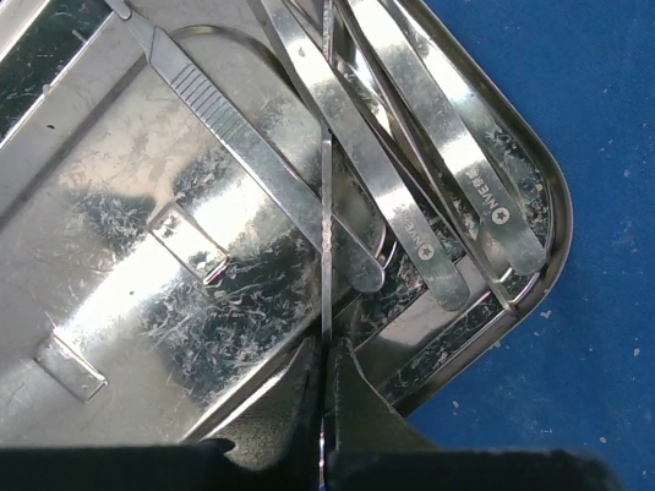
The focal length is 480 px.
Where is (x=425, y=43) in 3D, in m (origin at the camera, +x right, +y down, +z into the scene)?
(0.026, -0.053, 0.127)

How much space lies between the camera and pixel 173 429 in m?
0.159

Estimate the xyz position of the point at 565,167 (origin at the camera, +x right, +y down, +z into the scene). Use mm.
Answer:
(68, -22, 132)

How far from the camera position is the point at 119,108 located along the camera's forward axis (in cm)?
14.4

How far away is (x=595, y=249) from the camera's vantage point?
135 mm

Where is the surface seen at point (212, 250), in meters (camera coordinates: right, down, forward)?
(-0.035, 0.002, 0.148)

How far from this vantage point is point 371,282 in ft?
0.471

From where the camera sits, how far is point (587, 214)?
13.4 centimetres

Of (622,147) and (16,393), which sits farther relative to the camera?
(16,393)

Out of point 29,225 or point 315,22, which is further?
point 29,225

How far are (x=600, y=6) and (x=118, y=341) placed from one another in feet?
0.566

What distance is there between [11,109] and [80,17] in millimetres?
34

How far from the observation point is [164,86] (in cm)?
14.1

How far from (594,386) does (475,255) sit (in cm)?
5.8

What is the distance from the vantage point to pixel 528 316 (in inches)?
5.55

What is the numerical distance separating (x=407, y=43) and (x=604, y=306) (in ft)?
0.313

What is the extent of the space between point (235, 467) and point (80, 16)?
0.144 m

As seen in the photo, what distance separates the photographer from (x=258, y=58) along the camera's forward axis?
0.136m

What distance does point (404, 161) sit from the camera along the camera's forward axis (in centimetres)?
13.5

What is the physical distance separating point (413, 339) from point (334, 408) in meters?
0.062

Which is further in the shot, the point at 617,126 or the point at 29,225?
the point at 29,225
